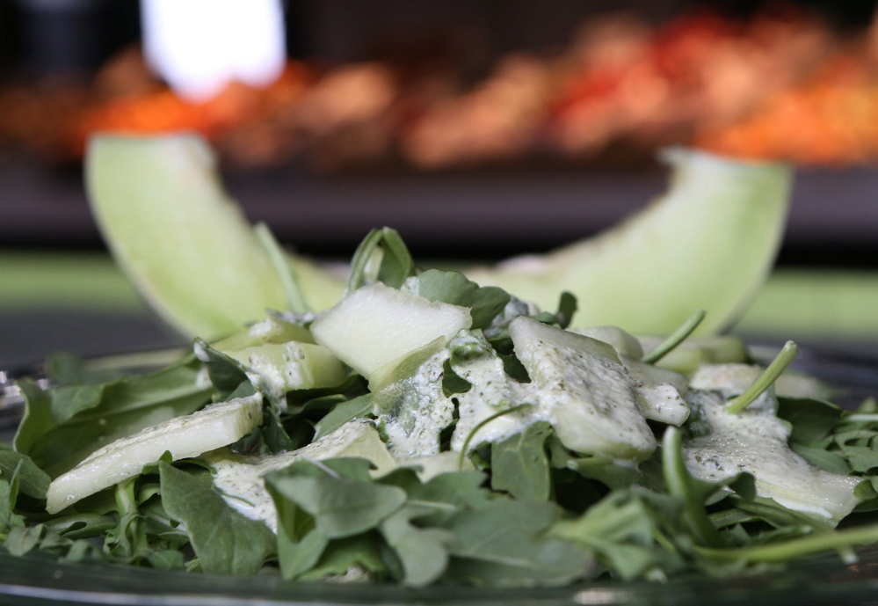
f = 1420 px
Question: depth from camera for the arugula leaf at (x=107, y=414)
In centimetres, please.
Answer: 23.9 centimetres

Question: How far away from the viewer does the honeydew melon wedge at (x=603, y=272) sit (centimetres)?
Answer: 33.6 centimetres

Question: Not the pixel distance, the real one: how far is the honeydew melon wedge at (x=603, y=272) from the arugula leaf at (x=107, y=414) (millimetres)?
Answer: 138 millimetres

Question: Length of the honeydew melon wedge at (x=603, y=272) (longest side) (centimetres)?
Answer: 16.0 centimetres

